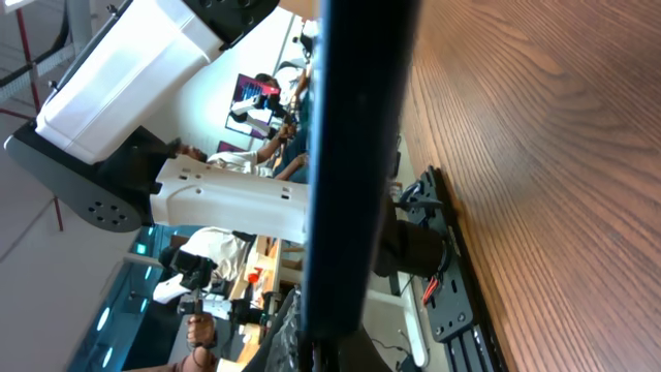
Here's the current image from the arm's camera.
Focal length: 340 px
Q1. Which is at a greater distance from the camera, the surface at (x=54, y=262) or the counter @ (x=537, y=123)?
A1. surface at (x=54, y=262)

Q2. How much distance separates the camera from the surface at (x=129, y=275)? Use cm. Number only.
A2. 403.5

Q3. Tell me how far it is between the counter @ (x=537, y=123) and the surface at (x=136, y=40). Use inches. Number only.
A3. 15.4

